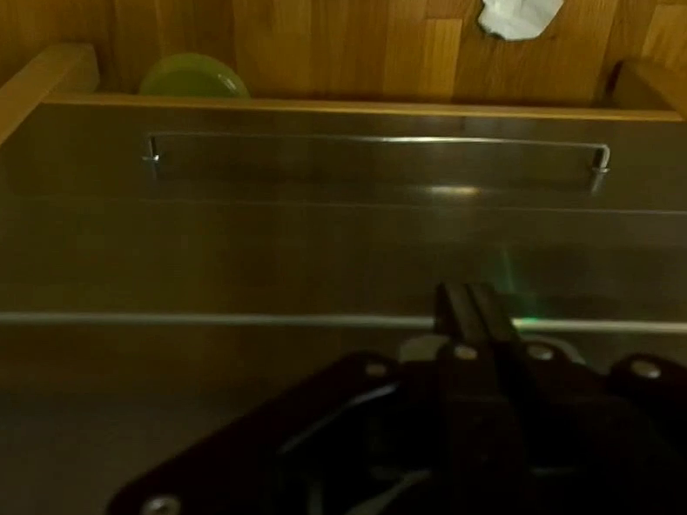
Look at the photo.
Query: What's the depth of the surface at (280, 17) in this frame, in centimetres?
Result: 94.2
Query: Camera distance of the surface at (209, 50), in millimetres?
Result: 969
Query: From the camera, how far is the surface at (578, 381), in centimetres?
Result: 11.7
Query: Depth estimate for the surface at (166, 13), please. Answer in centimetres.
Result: 93.8
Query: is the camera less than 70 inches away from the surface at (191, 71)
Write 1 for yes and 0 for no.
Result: 1
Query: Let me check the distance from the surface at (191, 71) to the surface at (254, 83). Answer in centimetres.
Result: 9.8
